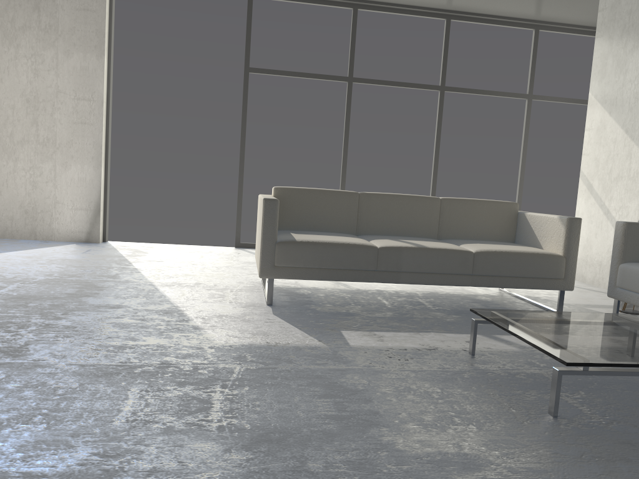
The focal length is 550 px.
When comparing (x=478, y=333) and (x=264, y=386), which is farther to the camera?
(x=478, y=333)

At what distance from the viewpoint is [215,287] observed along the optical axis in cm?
346

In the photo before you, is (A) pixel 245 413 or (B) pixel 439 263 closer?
(A) pixel 245 413

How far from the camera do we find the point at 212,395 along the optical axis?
1.75 m

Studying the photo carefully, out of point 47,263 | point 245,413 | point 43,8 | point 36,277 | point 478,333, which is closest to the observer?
point 245,413

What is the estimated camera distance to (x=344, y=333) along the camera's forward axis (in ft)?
8.46

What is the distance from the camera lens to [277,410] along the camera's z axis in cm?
166

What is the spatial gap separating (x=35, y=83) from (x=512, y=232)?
4255 mm

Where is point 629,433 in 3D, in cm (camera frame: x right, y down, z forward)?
(94, 59, 167)

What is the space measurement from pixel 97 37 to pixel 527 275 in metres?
4.19

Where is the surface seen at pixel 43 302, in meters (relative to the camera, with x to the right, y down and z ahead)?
(-1.39, 0.32, 2.79)

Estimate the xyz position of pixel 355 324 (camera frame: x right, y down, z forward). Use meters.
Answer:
(0.18, 0.42, 2.78)

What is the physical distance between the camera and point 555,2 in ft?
16.7

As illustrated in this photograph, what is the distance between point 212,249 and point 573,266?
3211 millimetres

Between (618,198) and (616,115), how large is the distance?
2.23 ft

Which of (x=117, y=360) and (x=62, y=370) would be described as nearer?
(x=62, y=370)

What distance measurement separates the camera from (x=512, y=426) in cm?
166

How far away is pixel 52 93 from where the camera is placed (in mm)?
4983

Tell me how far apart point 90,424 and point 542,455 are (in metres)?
1.22

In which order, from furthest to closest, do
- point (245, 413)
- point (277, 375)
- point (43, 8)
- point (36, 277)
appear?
1. point (43, 8)
2. point (36, 277)
3. point (277, 375)
4. point (245, 413)

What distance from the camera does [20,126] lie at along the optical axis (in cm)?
498

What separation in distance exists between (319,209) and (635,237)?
1.85 m

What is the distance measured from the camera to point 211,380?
6.14 feet
